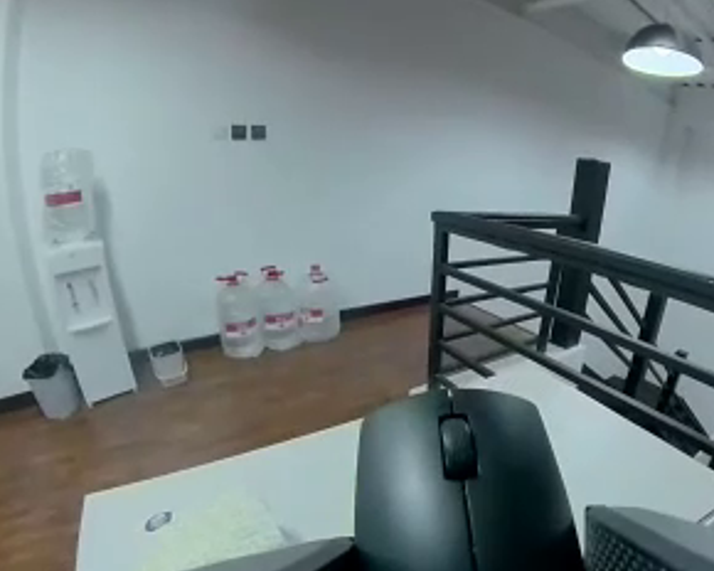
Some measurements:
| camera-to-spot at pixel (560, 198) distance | 3.4 meters |
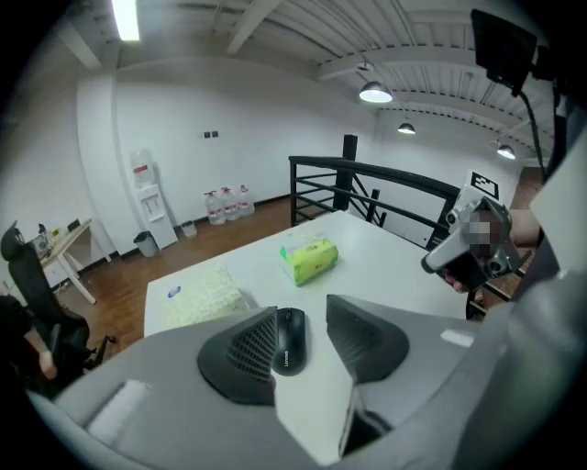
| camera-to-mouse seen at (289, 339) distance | 0.2 meters |
